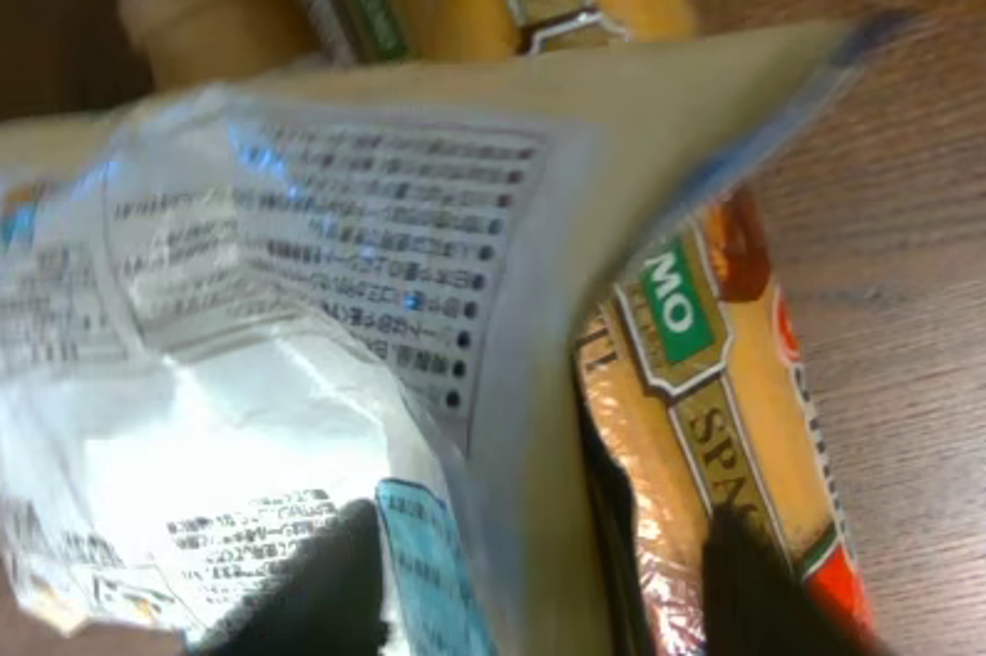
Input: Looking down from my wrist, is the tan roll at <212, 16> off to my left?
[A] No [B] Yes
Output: B
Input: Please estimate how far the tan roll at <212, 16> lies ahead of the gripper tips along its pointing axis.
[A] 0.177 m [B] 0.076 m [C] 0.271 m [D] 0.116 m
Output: D
